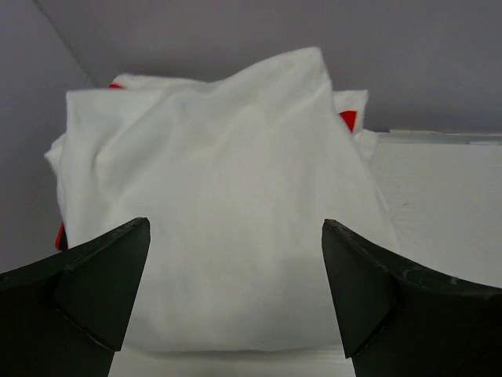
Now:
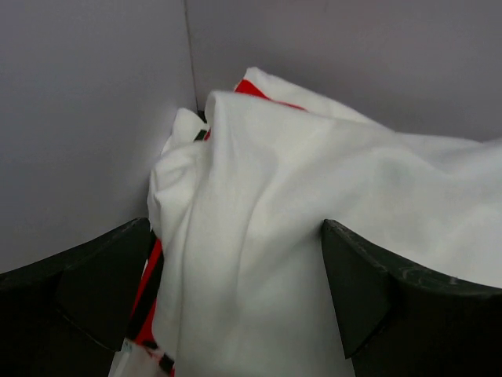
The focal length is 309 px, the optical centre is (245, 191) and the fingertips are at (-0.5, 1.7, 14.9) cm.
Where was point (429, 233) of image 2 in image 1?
[211, 133]
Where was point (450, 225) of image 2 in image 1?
[224, 125]
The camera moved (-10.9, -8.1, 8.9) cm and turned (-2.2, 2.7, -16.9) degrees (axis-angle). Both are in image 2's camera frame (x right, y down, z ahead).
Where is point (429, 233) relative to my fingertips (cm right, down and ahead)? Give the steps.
In image 1: (211, 133)
Lens distortion: small
Without the rotation = (211, 133) rotated by (2.2, -2.7, 16.9) degrees = (216, 111)
Shift in x = 216 - 429 = -213 px
Pixels from centre = 216 - 245 = -29 px
Depth = (focal length × move right - pixels from centre × move ahead) / shift = (309 × (-10.9) - (-29) × 8.9) / (-213) = (-3368.1 - (-258.1)) / (-213) = -3110 / (-213) = 14.6 cm
Right of the camera = (x - centre x) × depth / focal length = (429 - 245) × 14.6 / 309 = 8.7 cm
Down from the camera = (y - centre y) × depth / focal length = (233 - 191) × 14.6 / 309 = 2.0 cm
From the fingertips = (right, down, depth) - fingertips = (8.7, 2.0, 14.6) - (-0.5, 1.7, 14.9) = (9.2, 0.3, -0.3) cm
Would closing now pinch that exact spot? no
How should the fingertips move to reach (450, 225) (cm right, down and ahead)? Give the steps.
In image 1: (224, 125)
Lens distortion: small
Without the rotation = (224, 125) rotated by (2.2, -2.7, 16.9) degrees = (231, 107)
Shift in x = 231 - 450 = -219 px
Pixels from centre = 231 - 245 = -14 px
Depth = (focal length × move right - pixels from centre × move ahead) / shift = (309 × (-10.9) - (-14) × 8.9) / (-219) = (-3368.1 - (-124.6)) / (-219) = -3243.5 / (-219) = 14.8 cm
Right of the camera ≈ 10.0 cm
Down from the camera ≈ 1.7 cm
From the fingertips = (right, down, depth) - fingertips = (10.0, 1.7, 14.8) - (-0.5, 1.7, 14.9) = (10.5, 0.0, -0.1) cm
Would closing now pinch that exact spot? no
